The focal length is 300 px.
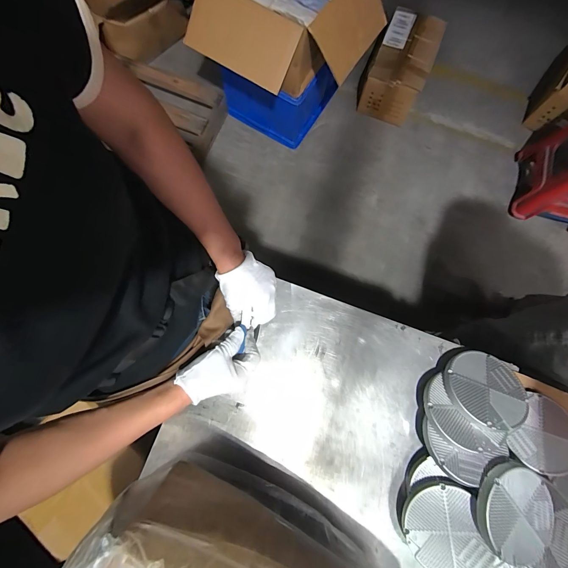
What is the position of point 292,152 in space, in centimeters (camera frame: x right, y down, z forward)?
(4.2, -67.2, 153.1)

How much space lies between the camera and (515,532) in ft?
1.578

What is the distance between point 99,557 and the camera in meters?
0.329

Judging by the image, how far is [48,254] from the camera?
0.646 ft

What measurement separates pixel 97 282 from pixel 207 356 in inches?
8.20

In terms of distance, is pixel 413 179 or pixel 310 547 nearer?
pixel 310 547

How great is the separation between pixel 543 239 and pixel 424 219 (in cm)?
75.3

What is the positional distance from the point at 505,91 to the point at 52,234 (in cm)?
215.7

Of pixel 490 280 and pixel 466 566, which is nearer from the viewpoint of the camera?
pixel 466 566

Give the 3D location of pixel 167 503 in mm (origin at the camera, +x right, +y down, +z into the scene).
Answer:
(-154, 290, 396)

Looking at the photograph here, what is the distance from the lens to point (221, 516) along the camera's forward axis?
396 mm

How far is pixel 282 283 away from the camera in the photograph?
619mm

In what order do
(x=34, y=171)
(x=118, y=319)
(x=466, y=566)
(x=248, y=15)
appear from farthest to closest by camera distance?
(x=248, y=15) > (x=466, y=566) > (x=118, y=319) > (x=34, y=171)

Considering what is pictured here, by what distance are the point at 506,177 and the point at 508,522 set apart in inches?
65.01

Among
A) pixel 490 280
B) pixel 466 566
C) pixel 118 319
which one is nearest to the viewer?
pixel 118 319

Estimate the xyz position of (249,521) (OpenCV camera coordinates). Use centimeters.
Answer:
(-4.7, 32.0, 40.5)

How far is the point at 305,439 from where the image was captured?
1.846ft

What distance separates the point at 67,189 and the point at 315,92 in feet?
4.738

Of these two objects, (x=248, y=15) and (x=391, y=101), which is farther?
(x=391, y=101)

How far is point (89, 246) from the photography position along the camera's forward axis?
8.73 inches

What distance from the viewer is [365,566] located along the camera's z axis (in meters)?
0.462

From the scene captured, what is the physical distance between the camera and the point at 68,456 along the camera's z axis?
32.2 centimetres

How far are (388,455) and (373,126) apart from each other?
1.560 m
